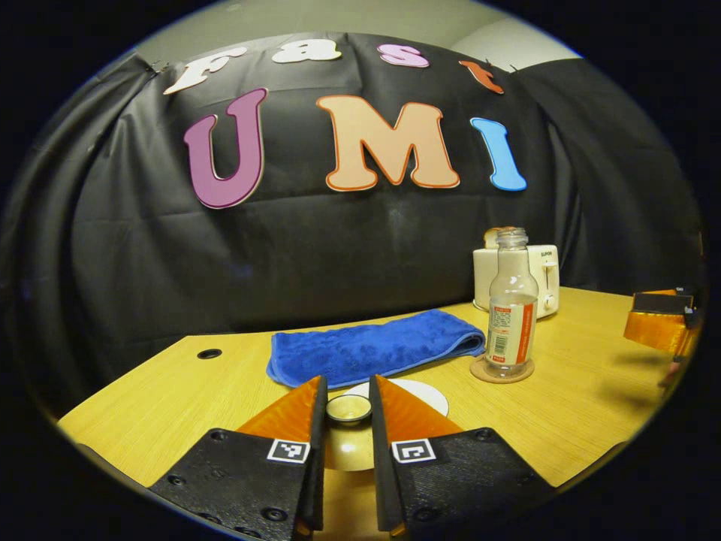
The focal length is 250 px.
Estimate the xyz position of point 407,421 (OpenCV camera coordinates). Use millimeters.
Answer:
(22, 77, 87)

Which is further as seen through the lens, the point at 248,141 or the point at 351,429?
the point at 248,141

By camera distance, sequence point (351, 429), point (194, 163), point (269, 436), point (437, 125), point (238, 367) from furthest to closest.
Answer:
point (437, 125)
point (194, 163)
point (238, 367)
point (351, 429)
point (269, 436)

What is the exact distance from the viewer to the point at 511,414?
157 mm

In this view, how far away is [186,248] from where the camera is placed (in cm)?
47.5

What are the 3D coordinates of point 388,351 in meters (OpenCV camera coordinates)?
(0.040, 0.127, 0.320)

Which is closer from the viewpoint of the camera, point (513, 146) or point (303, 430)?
point (303, 430)

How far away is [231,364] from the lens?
34.3 cm

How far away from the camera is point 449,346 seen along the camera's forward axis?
314 mm

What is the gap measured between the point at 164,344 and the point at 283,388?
1.464ft

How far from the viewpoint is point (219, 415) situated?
0.190m

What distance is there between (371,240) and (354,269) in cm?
8.2

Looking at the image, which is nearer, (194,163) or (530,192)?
(194,163)

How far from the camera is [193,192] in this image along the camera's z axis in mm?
462

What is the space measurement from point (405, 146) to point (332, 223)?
27.8 cm

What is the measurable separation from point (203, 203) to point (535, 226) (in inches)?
36.31

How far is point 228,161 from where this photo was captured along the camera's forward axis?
0.432 meters

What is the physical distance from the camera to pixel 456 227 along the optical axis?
563 mm

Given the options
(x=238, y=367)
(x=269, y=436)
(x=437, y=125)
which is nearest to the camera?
(x=269, y=436)

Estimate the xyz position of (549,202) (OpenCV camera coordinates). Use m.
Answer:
(0.633, -0.262, 0.593)

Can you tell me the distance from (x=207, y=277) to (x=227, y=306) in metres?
0.094

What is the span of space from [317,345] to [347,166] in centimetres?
41.0

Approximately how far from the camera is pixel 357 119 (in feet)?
1.537
